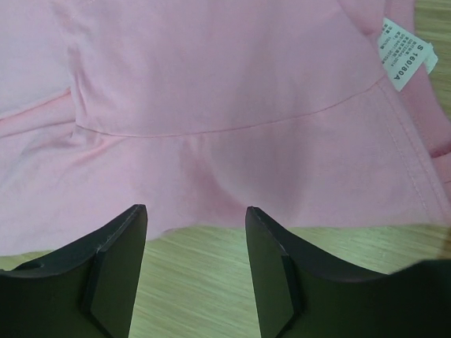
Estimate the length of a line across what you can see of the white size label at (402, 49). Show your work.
Physical size ≈ 3.5 cm
Edge pixels: (384, 21), (416, 70)
Size in pixels = √((416 - 384)² + (70 - 21)²) = 59 px
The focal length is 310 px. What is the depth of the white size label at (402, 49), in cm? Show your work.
Distance = focal length × physical size / size in pixels = 310 × 3.5 / 59 = 18.4 cm
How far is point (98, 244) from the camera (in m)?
0.092
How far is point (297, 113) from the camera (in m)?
0.208
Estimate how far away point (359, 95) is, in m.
0.195
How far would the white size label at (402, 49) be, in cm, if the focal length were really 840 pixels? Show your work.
Distance = focal length × physical size / size in pixels = 840 × 3.5 / 59 = 49.8 cm
